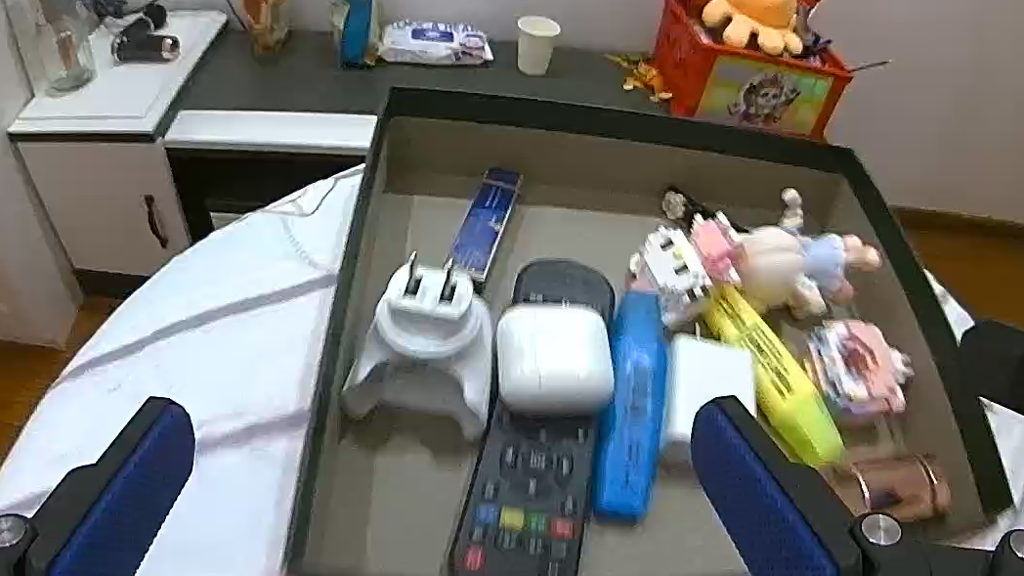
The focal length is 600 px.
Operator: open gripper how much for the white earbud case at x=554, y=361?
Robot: It's about 1.7 inches across.
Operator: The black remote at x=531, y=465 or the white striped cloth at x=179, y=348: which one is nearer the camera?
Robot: The nearer one is the black remote.
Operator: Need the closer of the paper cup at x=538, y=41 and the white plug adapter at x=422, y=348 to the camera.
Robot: It looks like the white plug adapter is nearer.
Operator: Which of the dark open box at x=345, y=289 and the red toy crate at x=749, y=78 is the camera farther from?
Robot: The red toy crate is further away.
